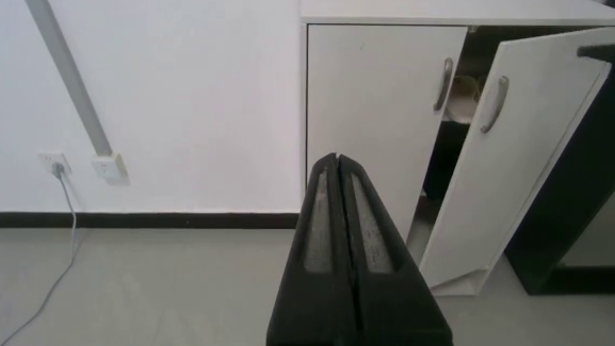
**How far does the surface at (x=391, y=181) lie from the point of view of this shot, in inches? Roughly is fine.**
About 27 inches

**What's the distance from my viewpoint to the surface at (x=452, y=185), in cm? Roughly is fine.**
About 62 centimetres

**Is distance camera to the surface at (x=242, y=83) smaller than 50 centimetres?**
No

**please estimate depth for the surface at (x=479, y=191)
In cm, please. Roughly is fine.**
About 65 centimetres

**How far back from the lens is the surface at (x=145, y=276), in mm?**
About 999 millimetres

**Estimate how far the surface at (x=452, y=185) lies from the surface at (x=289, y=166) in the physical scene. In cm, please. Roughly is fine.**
About 49 centimetres

